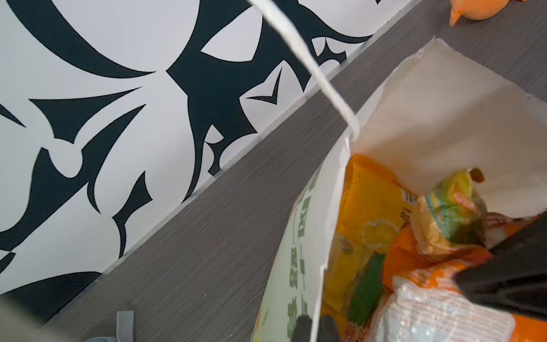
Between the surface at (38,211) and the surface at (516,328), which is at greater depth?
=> The surface at (38,211)
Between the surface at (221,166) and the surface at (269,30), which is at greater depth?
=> The surface at (221,166)
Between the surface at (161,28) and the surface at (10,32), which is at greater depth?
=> The surface at (161,28)
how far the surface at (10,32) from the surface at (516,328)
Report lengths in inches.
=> 18.6 inches
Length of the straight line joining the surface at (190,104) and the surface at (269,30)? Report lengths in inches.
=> 6.8 inches
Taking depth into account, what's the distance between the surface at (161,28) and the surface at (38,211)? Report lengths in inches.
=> 11.9 inches
